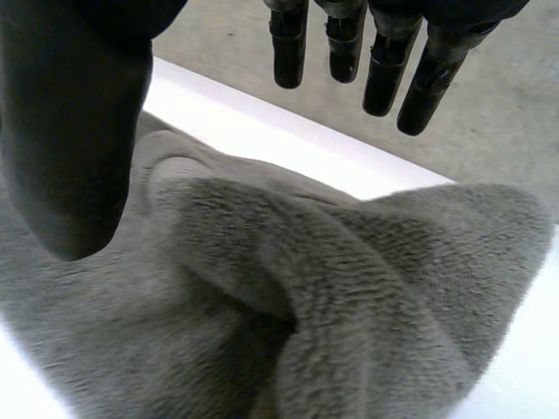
the depth at the surface at (408,149)?
Estimated at 60.5 cm.
nearer the camera? the surface at (256,63) or the surface at (458,181)
Looks like the surface at (458,181).
Say the depth of the surface at (378,133).
Its depth is about 62.3 cm.
